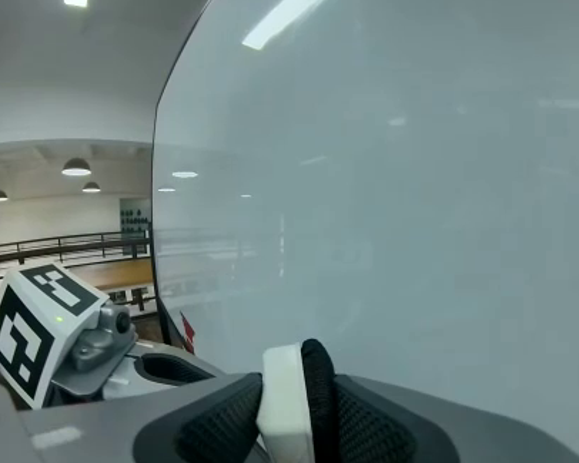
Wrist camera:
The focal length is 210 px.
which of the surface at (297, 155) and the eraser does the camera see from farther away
The surface at (297, 155)
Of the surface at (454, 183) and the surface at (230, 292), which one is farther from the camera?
The surface at (230, 292)
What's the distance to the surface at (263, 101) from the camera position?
22.1cm
